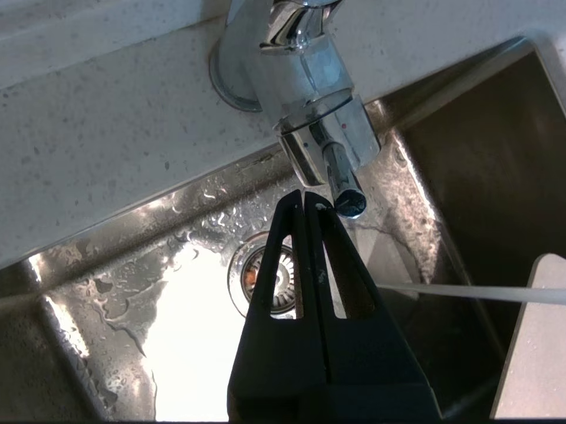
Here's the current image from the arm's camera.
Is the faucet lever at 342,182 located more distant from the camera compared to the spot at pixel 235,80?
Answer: No.
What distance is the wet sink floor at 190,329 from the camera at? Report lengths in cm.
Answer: Roughly 42.6 centimetres.
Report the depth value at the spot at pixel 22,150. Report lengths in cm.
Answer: Roughly 21.5 centimetres.
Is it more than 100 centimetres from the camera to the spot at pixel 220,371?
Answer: No.
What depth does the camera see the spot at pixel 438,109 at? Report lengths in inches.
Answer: Roughly 17.6 inches.
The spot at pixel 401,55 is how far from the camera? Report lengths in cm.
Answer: Roughly 27.8 centimetres.
